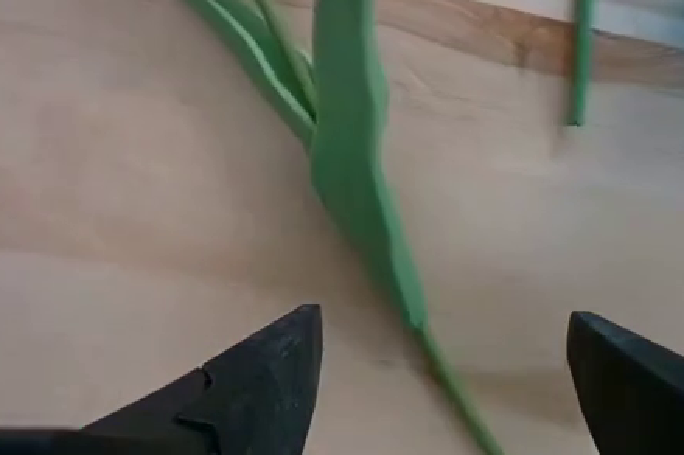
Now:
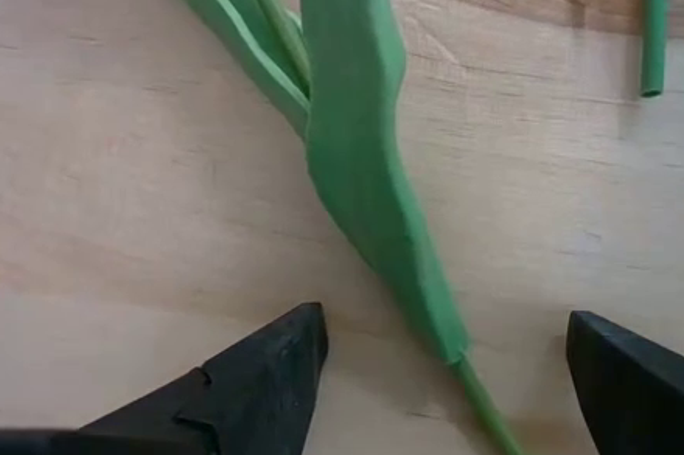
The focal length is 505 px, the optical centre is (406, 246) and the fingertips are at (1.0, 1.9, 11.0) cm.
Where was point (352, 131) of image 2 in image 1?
[347, 143]
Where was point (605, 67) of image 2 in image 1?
[542, 100]
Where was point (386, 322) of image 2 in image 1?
[361, 287]
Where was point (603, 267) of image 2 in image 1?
[536, 255]
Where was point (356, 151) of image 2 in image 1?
[350, 165]
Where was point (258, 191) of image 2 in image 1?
[264, 183]
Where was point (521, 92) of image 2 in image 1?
[476, 116]
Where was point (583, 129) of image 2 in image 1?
[525, 148]
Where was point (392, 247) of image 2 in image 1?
[373, 240]
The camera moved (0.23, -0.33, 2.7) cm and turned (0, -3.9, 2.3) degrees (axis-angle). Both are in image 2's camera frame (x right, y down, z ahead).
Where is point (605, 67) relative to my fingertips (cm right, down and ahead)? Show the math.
Match in image 1: (542, 100)
Lens distortion: small
Without the rotation = (542, 100) rotated by (0, 3.9, -2.3) degrees = (573, 91)
Shift in x = 573 − 605 = -32 px
Pixels from centre = 573 − 406 = 167 px
Depth = (focal length × move right − pixels from centre × move ahead) / shift = (505 × 0.23 − 167 × 2.7) / (-32) = (116.15 − 450.9) / (-32) = -334.75 / (-32) = 10.5 cm
Right of the camera = (x − centre x) × depth / focal length = (605 − 406) × 10.5 / 505 = 4.1 cm
Down from the camera = (y − centre y) × depth / focal length = (67 − 246) × 10.5 / 505 = -3.7 cm
From the fingertips = (right, down, depth) − fingertips = (4.1, -3.7, 10.5) − (1.0, 1.9, 11.0) = (3.1, -5.6, -0.5) cm
Would closing now pinch that exact spot? no
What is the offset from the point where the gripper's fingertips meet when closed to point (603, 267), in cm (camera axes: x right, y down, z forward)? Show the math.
Match in image 1: (536, 255)
Lens distortion: small
Without the rotation = (536, 255) rotated by (0, 3.9, -2.3) degrees = (574, 249)
Shift in x = 574 − 603 = -29 px
Pixels from centre = 574 − 406 = 168 px
Depth = (focal length × move right − pixels from centre × move ahead) / shift = (505 × 0.23 − 168 × 2.7) / (-29) = (116.15 − 453.6) / (-29) = -337.45 / (-29) = 11.6 cm
Right of the camera = (x − centre x) × depth / focal length = (603 − 406) × 11.6 / 505 = 4.5 cm
Down from the camera = (y − centre y) × depth / focal length = (267 − 246) × 11.6 / 505 = 0.5 cm
From the fingertips = (right, down, depth) − fingertips = (4.5, 0.5, 11.6) − (1.0, 1.9, 11.0) = (3.5, -1.4, 0.6) cm
Would closing now pinch that exact spot? maybe
